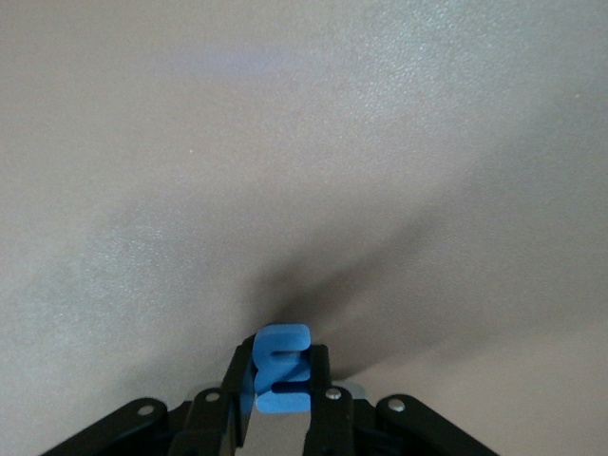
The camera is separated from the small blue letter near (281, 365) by 13.7 cm.
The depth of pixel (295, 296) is 15.4 cm.
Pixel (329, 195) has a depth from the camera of 14.6 cm.
